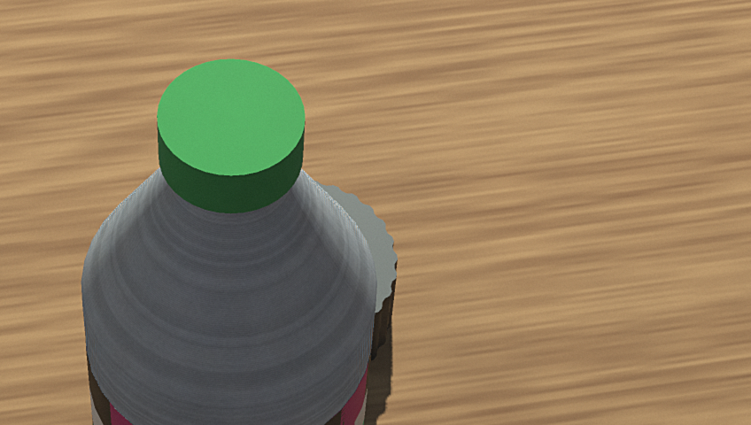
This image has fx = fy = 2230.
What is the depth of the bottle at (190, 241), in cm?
50.3
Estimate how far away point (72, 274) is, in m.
0.665
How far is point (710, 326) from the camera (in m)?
0.667
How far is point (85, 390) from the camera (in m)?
0.642
